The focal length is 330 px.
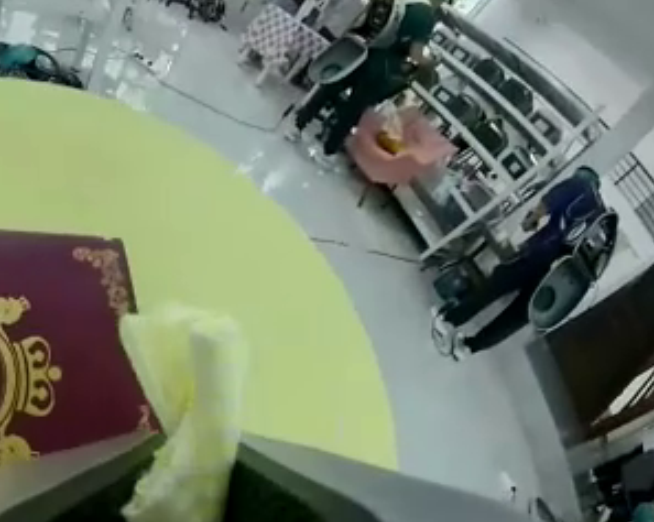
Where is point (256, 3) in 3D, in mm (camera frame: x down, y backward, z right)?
(-3889, -4253, -762)

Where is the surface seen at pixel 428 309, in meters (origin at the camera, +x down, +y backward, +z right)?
(0.350, -2.566, 0.755)

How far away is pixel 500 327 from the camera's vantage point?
8.014 feet

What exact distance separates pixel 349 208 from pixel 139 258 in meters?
2.455

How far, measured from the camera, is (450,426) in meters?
1.917

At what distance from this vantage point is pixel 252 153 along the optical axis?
2101 millimetres

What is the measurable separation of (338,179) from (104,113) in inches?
103.89

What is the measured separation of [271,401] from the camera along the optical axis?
0.238 metres

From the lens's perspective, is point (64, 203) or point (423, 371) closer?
point (64, 203)

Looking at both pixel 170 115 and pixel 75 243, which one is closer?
pixel 75 243

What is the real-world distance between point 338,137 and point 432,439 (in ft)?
7.925

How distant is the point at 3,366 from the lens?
0.084 m

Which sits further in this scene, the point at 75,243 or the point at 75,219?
the point at 75,219

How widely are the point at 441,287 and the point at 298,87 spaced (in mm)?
2927

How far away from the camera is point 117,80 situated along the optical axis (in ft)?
5.119

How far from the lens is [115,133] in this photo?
0.880 feet

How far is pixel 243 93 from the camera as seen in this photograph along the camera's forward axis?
267.7cm
